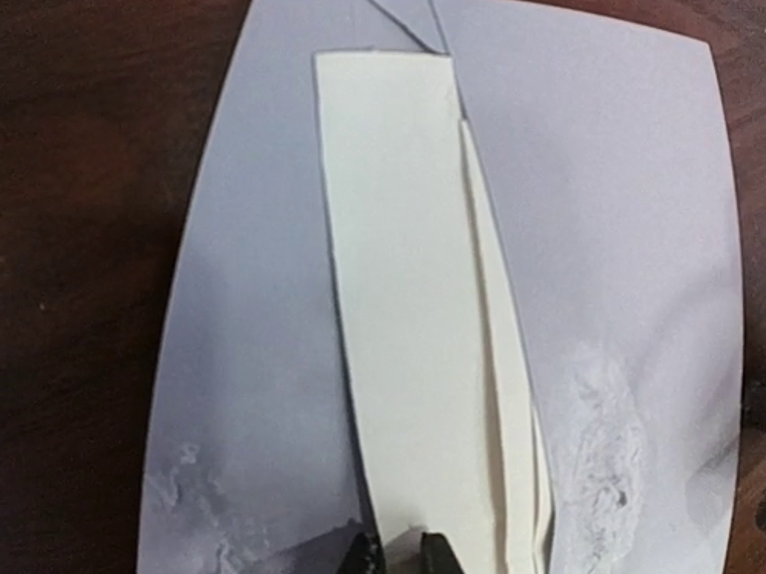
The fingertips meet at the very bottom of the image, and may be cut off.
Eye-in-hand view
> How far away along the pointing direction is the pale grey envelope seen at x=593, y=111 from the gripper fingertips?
5.2 centimetres.
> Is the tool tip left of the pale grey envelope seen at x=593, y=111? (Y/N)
Y.
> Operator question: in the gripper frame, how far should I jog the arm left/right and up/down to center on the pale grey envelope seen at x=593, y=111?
4.3 centimetres right / 7.9 centimetres up.
